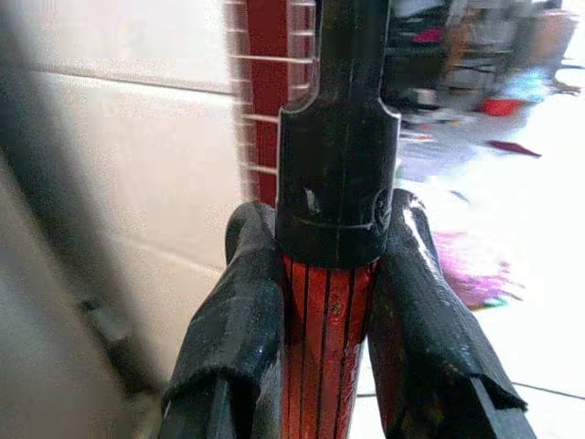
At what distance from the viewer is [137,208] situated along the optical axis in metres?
0.502

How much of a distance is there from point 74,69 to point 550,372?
111.0 cm

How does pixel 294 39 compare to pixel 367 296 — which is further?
pixel 294 39

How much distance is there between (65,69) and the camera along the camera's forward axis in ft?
1.377

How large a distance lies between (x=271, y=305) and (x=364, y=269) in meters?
0.019

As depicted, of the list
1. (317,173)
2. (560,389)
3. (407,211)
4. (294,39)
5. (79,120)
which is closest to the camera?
(317,173)

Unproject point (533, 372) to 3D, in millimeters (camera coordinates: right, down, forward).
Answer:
(563, 361, 883)

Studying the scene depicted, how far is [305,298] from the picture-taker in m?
0.076

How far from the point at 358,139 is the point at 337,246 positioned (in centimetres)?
2.0

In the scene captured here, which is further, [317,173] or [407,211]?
[407,211]

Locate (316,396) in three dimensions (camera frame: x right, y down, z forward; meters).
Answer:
(0.005, 0.042, 0.088)

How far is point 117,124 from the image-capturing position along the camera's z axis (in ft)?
1.402

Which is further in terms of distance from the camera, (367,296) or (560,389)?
(560,389)

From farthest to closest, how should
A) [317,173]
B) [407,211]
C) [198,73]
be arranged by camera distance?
[198,73] → [407,211] → [317,173]

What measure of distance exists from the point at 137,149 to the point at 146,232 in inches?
5.43

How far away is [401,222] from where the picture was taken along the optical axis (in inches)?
3.13

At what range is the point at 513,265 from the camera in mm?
1169

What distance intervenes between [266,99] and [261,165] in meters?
0.064

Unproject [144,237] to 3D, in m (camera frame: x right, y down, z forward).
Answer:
(-0.219, 0.024, 0.533)

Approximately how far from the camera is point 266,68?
0.291m

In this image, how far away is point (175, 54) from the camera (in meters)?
0.330

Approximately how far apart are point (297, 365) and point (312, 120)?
56 millimetres

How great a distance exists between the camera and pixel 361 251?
2.72 inches
